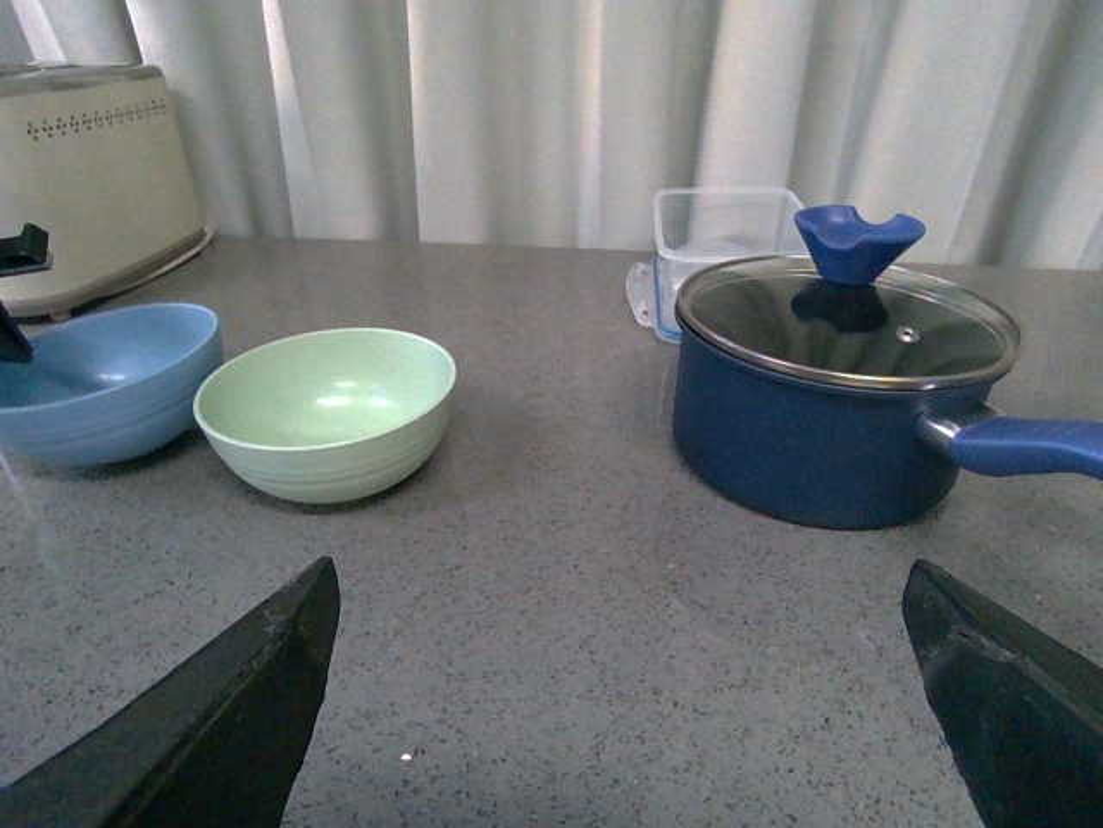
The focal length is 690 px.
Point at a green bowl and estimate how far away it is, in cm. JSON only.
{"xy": [330, 414], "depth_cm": 42.3}
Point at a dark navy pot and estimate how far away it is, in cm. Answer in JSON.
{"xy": [835, 406], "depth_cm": 30.7}
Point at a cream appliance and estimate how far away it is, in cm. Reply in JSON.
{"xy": [97, 164], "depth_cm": 60.4}
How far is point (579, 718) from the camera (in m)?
0.255
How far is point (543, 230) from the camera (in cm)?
76.8
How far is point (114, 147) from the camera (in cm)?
62.3
